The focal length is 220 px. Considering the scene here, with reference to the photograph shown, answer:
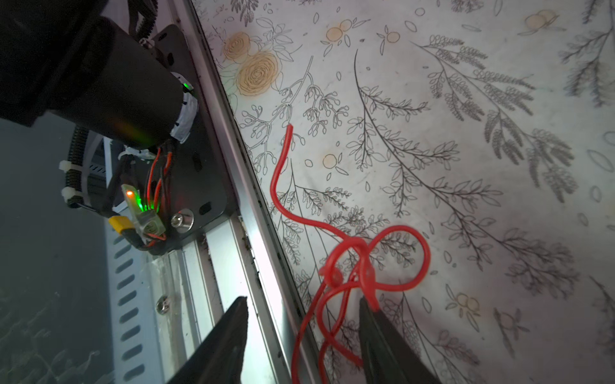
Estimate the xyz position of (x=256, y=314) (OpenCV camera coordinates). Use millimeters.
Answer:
(-28, 69, 126)

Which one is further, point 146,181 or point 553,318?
point 146,181

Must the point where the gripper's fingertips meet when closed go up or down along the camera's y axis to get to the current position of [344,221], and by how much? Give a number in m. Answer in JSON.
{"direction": "up", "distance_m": 0.033}

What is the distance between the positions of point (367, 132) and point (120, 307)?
0.204 metres

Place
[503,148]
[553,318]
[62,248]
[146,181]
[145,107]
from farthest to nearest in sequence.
[62,248]
[146,181]
[145,107]
[503,148]
[553,318]

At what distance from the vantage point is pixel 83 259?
0.176 meters

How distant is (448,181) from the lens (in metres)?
0.112

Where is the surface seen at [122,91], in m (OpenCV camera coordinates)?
(-0.102, -0.051, 0.122)

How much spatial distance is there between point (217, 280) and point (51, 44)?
13.5cm

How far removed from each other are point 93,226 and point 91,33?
14.7cm

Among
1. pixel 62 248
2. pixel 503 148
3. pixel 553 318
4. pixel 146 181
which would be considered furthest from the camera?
pixel 62 248

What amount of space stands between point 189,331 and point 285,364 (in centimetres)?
6.3

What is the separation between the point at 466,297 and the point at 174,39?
0.910 feet

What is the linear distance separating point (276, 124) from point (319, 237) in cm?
8.1

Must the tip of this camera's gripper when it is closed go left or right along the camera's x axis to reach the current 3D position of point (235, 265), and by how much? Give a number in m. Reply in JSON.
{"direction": "left", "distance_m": 0.044}

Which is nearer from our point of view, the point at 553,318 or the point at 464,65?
the point at 553,318

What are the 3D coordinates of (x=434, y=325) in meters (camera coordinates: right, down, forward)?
(0.061, 0.059, 0.100)

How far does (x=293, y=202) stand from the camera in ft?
0.449

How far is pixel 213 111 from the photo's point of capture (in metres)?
0.168

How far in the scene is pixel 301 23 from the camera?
0.173m

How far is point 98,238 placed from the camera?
0.177m

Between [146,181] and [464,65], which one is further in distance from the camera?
[146,181]

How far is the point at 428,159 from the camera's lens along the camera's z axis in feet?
0.388

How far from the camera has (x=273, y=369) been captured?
0.379 ft

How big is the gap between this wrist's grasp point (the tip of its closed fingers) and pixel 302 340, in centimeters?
3.1

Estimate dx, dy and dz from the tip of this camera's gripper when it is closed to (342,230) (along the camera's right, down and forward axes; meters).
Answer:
(0.022, -0.028, 0.028)

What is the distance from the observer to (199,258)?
146 millimetres
